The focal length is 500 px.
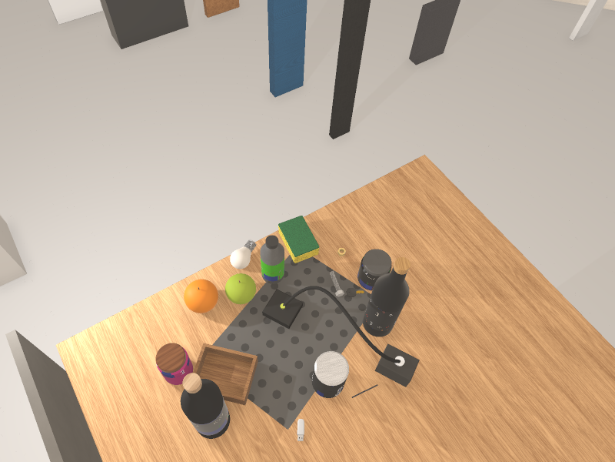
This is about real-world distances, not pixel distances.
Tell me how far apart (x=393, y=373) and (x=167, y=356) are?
0.495 m

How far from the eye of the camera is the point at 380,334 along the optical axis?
47.26 inches

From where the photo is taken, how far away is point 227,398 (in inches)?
43.28

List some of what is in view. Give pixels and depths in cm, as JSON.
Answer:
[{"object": "bottle", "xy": [387, 299], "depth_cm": 105.1}, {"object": "jar", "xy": [373, 267], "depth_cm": 120.8}, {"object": "sponge", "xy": [298, 239], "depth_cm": 130.5}]

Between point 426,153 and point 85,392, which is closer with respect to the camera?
point 85,392

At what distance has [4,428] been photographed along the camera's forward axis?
1719mm

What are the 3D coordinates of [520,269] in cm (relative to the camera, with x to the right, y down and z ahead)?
(56.4, 10.3, 133.1)

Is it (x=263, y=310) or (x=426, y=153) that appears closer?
(x=263, y=310)

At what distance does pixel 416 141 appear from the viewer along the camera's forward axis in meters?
2.506

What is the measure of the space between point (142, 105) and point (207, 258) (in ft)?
3.187

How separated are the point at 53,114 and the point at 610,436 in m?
2.596

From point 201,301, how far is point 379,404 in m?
0.471

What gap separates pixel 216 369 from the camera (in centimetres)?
115.3

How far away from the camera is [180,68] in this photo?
8.904 ft

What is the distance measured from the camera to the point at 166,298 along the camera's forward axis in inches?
49.01

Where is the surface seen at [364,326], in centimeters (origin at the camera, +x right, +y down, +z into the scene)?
(13.8, 23.1, 122.3)

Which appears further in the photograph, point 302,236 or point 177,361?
point 302,236

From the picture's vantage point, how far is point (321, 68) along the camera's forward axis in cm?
276.6
